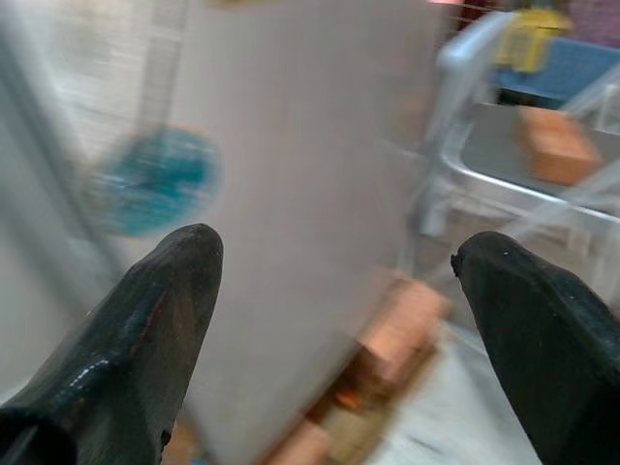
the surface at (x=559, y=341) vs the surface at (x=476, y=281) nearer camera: the surface at (x=559, y=341)
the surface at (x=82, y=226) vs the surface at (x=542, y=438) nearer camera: the surface at (x=542, y=438)
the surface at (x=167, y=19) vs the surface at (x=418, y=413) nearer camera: the surface at (x=167, y=19)
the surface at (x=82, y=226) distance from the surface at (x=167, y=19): 135 millimetres
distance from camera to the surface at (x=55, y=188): 239 millimetres
